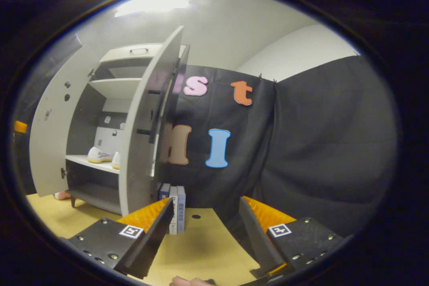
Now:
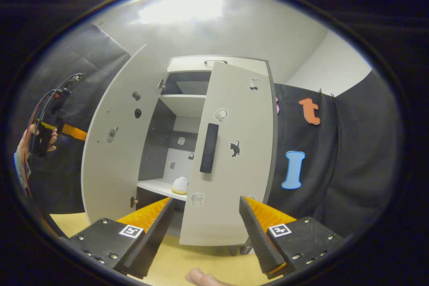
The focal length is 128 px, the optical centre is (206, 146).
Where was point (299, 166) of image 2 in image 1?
[224, 144]
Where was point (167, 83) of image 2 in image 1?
[97, 71]
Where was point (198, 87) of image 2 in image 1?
[123, 71]
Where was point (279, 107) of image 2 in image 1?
[207, 88]
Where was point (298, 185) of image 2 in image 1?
[224, 163]
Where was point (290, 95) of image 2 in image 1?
[223, 77]
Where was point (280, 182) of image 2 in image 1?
[204, 160]
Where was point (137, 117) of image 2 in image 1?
[66, 100]
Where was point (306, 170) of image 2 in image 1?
[232, 148]
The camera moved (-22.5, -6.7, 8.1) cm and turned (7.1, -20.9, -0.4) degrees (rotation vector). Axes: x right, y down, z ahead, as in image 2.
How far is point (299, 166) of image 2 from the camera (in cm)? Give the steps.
Same point in image 1: (224, 144)
Lens distortion: too large to triangulate
Depth ≈ 76.0 cm
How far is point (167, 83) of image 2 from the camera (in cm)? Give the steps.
Same point in image 1: (97, 71)
Lens distortion: too large to triangulate
Depth ≈ 54.5 cm
